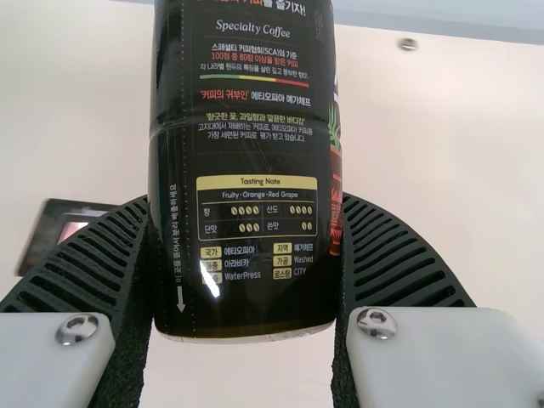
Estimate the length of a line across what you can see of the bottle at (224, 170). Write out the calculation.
Actual span ≈ 5.6 cm
Opposite edges: (149, 170), (341, 170)
Span in the image = 341 - 149 = 192 px
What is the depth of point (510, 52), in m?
0.292
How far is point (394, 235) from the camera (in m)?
0.095
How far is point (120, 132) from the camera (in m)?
0.244
